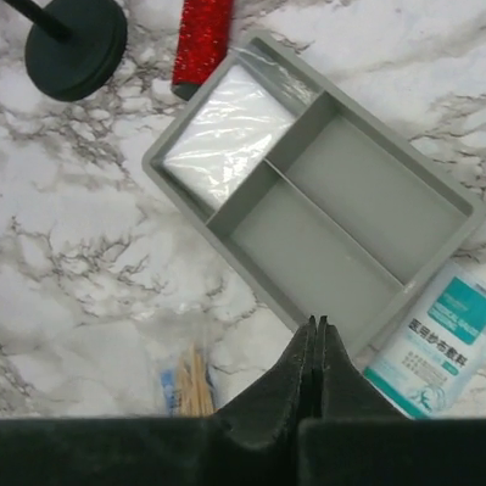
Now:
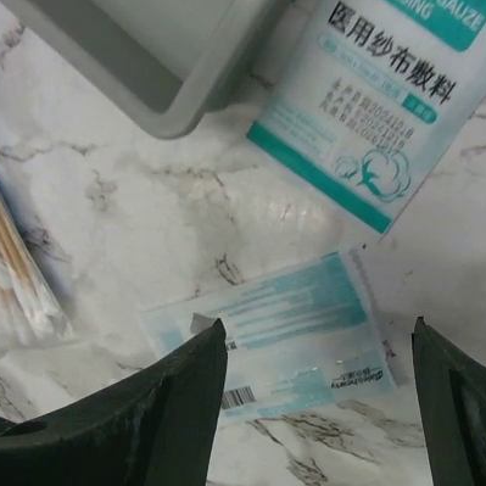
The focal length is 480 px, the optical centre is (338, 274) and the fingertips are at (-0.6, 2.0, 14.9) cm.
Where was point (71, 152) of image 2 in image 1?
[259, 371]
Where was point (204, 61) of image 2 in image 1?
[363, 335]
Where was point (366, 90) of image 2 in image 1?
[424, 357]
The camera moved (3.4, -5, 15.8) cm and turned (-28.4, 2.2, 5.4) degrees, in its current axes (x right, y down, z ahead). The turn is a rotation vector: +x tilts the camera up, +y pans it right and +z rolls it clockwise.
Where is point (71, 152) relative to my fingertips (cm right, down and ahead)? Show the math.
Same point in image 1: (259, 371)
Lens distortion: small
Corrected for the turn = (259, 371) rotated by (28.4, -2.2, -5.4) degrees = (236, 136)
Shift in x = 236 - 71 = 165 px
Pixels from centre = 236 - 338 = -102 px
Depth = (focal length · move right - pixels from centre · move ahead) / shift = (480 · 3.4 - (-102) · 15.8) / 165 = (1632 - (-1611.6)) / 165 = 3243.6 / 165 = 19.7 cm
Right of the camera = (x - centre x) · depth / focal length = (71 - 338) · 19.7 / 480 = -11.0 cm
Down from the camera = (y - centre y) · depth / focal length = (152 - 274) · 19.7 / 480 = -5.0 cm
Offset = (right, down, depth) - fingertips = (-11.0, -5.0, 19.7) - (-0.6, 2.0, 14.9) = (-10.4, -7.0, 4.8) cm
Would the fingertips close on that exact spot? no
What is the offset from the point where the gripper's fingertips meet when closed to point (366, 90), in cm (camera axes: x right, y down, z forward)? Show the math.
Same point in image 1: (424, 357)
Lens distortion: small
Corrected for the turn = (424, 357) rotated by (28.4, -2.2, -5.4) degrees = (404, 105)
Shift in x = 404 - 366 = 38 px
Pixels from centre = 404 - 338 = 66 px
Depth = (focal length · move right - pixels from centre · move ahead) / shift = (480 · 3.4 - 66 · 15.8) / 38 = (1632 - 1042.8) / 38 = 589.2 / 38 = 15.5 cm
Right of the camera = (x - centre x) · depth / focal length = (366 - 338) · 15.5 / 480 = 0.9 cm
Down from the camera = (y - centre y) · depth / focal length = (90 - 274) · 15.5 / 480 = -5.9 cm
Offset = (right, down, depth) - fingertips = (0.9, -5.9, 15.5) - (-0.6, 2.0, 14.9) = (1.5, -7.9, 0.6) cm
Would the fingertips close on that exact spot? no
